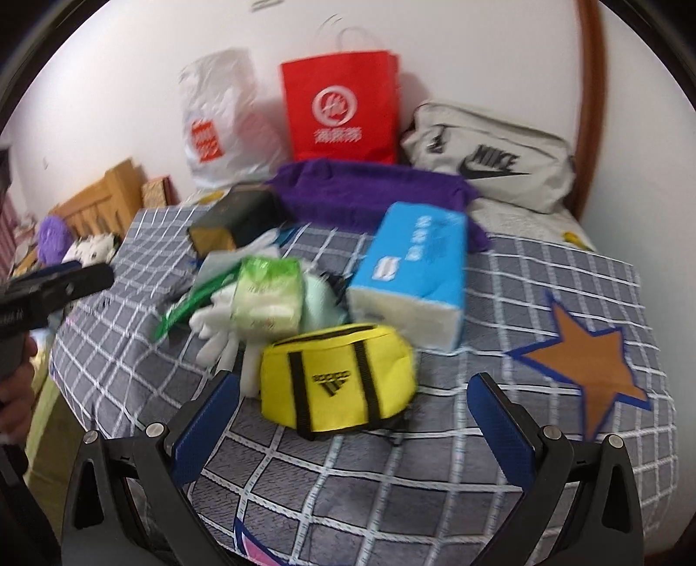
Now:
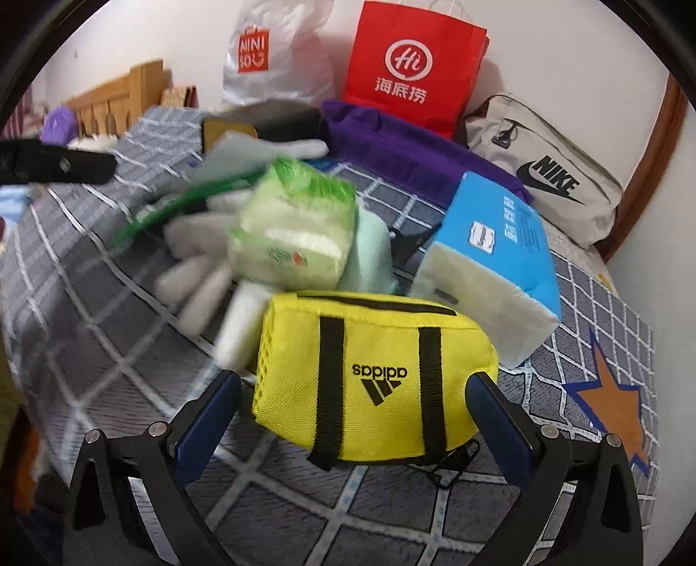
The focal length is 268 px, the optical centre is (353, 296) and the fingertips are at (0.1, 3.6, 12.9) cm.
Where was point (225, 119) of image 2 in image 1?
[204, 225]
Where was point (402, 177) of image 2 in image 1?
[350, 223]
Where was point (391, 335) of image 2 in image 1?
[334, 353]
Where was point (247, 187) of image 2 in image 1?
[233, 281]
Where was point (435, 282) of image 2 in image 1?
[363, 309]
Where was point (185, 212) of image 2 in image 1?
[199, 306]
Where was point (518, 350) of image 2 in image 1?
[445, 337]
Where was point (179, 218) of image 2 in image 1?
[197, 312]
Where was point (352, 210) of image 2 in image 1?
[299, 278]
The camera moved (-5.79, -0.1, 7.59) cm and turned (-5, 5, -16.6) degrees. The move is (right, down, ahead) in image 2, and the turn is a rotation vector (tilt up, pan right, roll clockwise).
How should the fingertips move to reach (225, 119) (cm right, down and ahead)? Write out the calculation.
In image 1: (204, 225)
Lens distortion: too large to triangulate
Estimated depth ≈ 19.1 cm
Right of the camera ≈ -12.1 cm
Down from the camera ≈ -16.7 cm
Offset = (right, down, depth) − fingertips = (-12.1, -16.7, 19.1) − (0.1, 3.6, 12.9) = (-12.2, -20.3, 6.2) cm
If I closed now, would that point be between the fingertips? no
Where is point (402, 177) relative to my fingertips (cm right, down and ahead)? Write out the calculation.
In image 1: (350, 223)
Lens distortion: too large to triangulate
Estimated depth ≈ 27.3 cm
Right of the camera ≈ 5.4 cm
Down from the camera ≈ -13.1 cm
Offset = (right, down, depth) − fingertips = (5.4, -13.1, 27.3) − (0.1, 3.6, 12.9) = (5.3, -16.7, 14.4) cm
If I closed now, would that point be between the fingertips? no
